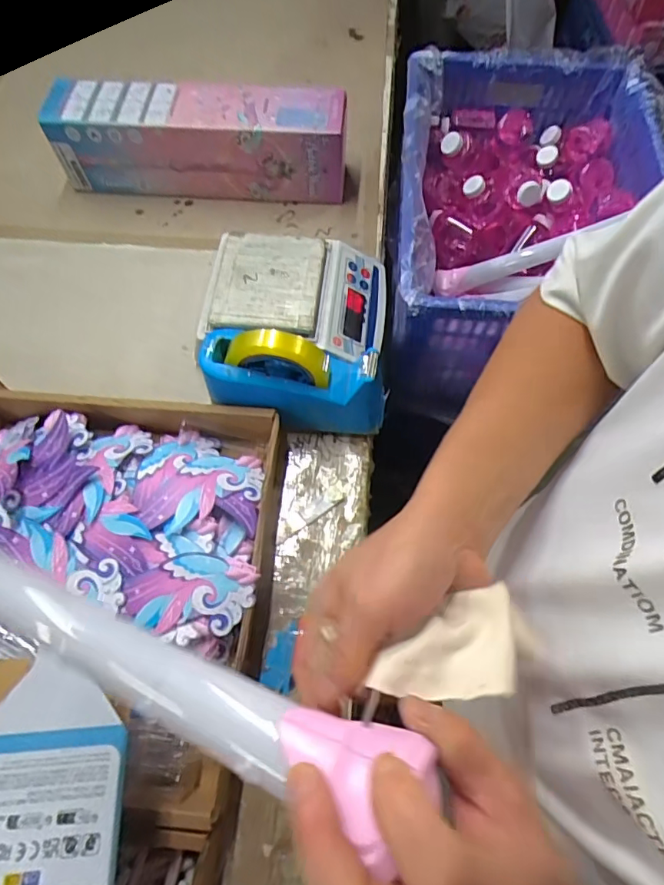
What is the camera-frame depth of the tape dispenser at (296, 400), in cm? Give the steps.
Edges: (197, 362), (384, 412)
Actual span across the view ≈ 21.3 cm
Span in pixels = √((384 - 197)² + (412 - 362)²) = 194 px
Focal length ≈ 500 px
Depth = focal length × actual span / span in pixels = 500 × 21.3 / 194 = 54.9 cm
